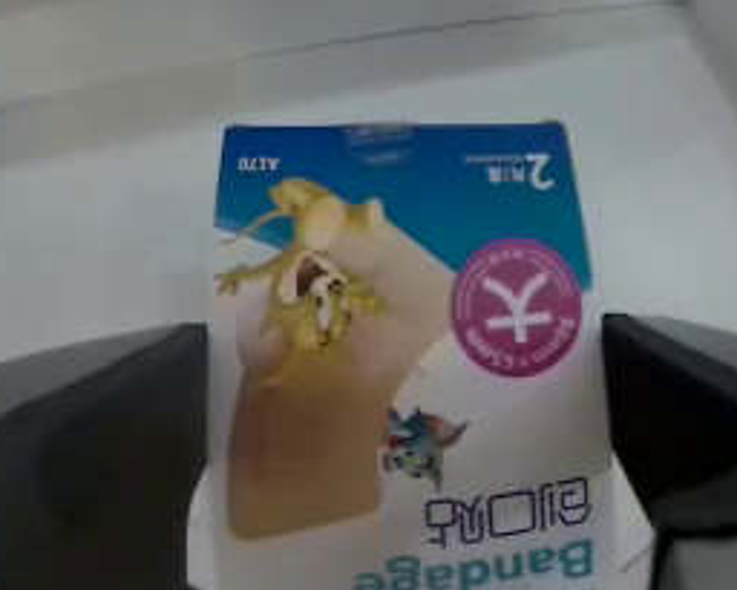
What is the distance between the camera and the point at <401, 303>? (in cm) No need to be exact. Spell it out.

ten centimetres

Distance of the point at <531, 96> relative to the point at <401, 303>? (in cm) No need to be exact. Spell it out.

seventeen centimetres

What depth would a depth sensor at the camera report for the point at <531, 96>? (in cm) No need to be exact. Spell it out.

twenty-one centimetres

Can you see whether the point at <614, 323> or the point at <96, 220> is farther from the camera?

the point at <96, 220>

I'd like the distance from the camera to the point at <623, 430>. (in cm) No need to be exact. Spell it out.

nine centimetres

Need depth of the point at <295, 217> from the camera. (in cm) No need to be exact. Spell it out.

ten centimetres

